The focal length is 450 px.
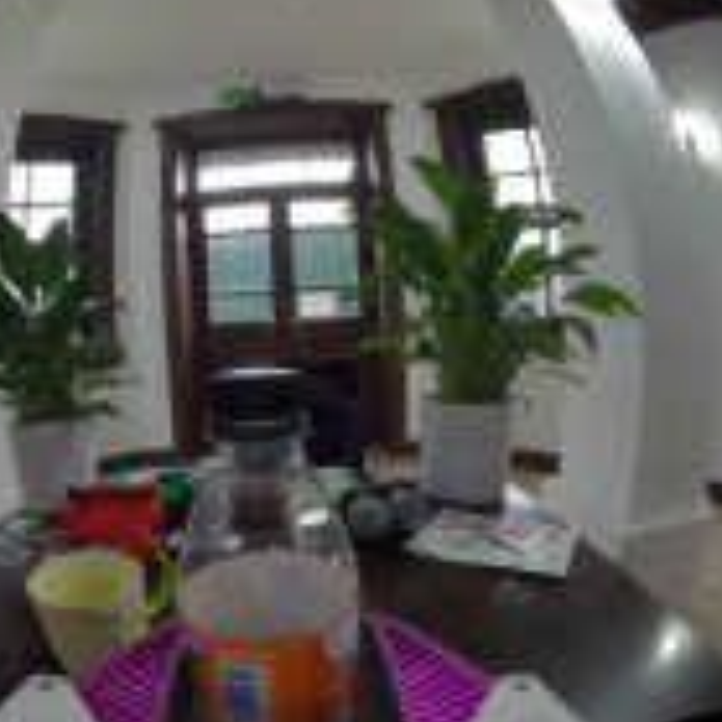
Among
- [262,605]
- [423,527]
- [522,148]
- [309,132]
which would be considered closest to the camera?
[262,605]

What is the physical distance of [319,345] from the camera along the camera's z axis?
381.1 cm

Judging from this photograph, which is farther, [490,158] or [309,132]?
[309,132]

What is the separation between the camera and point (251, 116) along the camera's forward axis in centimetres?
325.3

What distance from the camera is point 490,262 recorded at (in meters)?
0.734

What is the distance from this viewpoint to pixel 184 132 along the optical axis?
330.6cm

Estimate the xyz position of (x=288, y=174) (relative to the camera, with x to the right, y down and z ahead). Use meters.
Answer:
(-0.558, -1.646, 3.681)

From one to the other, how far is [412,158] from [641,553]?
116.5 cm

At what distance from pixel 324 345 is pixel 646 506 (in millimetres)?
3022

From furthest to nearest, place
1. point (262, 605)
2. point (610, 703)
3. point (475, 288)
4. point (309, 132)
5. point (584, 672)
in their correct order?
1. point (309, 132)
2. point (475, 288)
3. point (584, 672)
4. point (610, 703)
5. point (262, 605)

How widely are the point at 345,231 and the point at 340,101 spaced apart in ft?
3.784

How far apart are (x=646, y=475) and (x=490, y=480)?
72.6 cm

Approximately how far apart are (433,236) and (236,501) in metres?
0.720

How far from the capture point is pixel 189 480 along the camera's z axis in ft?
2.173

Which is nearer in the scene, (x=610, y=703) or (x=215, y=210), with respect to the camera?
(x=610, y=703)

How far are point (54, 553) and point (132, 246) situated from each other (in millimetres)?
3356

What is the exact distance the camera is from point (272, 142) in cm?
364.5

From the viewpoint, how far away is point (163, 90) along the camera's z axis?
316.4 centimetres

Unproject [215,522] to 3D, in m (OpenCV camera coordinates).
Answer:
(-0.035, 0.039, 0.101)

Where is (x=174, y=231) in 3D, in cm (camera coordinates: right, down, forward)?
(-142.1, -108.3, 329.3)

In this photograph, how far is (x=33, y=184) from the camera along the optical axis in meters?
2.825

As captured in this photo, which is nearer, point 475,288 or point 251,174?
point 475,288

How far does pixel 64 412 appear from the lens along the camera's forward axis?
2.088 ft
